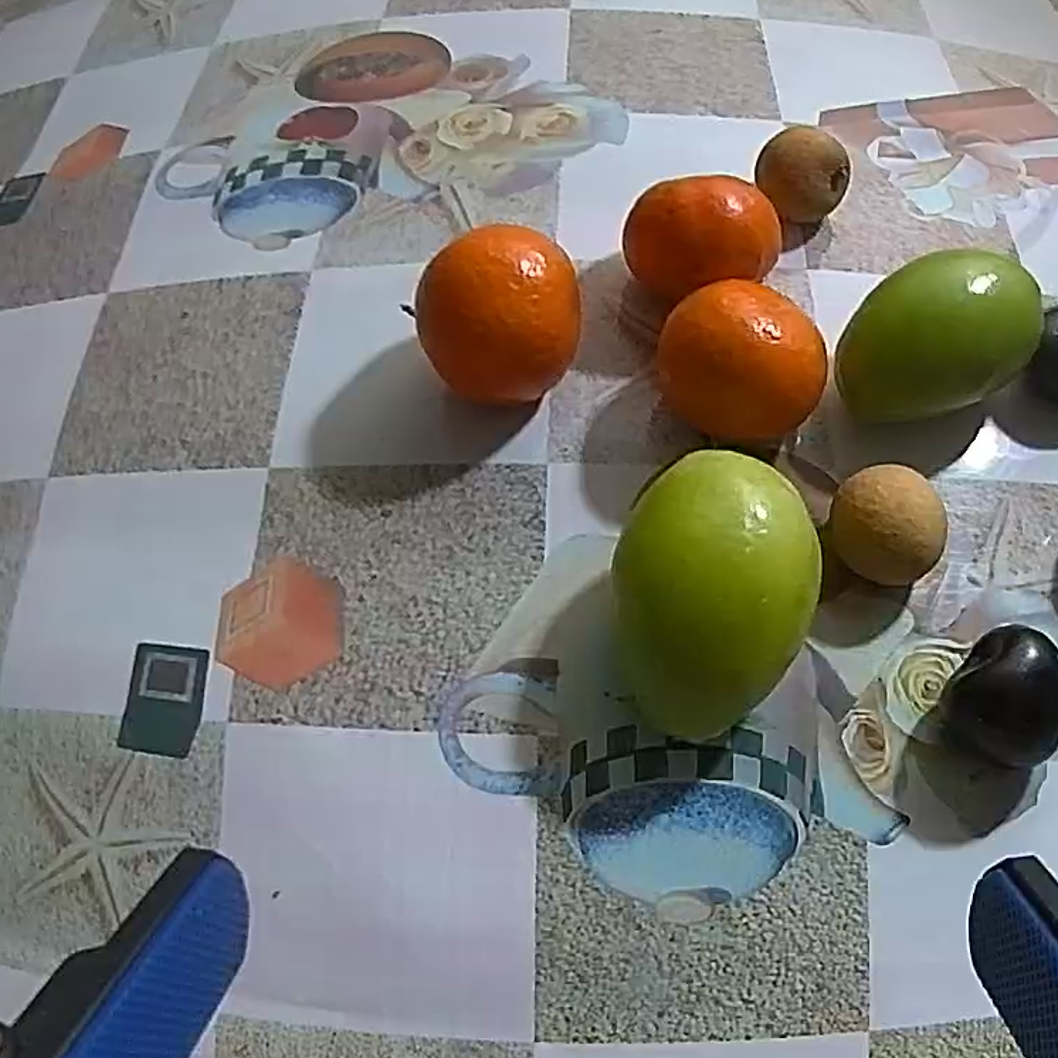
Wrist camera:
(1) Which would the camera see as farther away: the green fruit at <715, 579> or the small brown fruit at <802, 169>?
Solution: The small brown fruit
(2) is the green fruit at <715, 579> thinner than 20 mm across
Solution: No
(3) What is the longest measurement of the green fruit at <715, 579>?
Solution: Approx. 54 mm
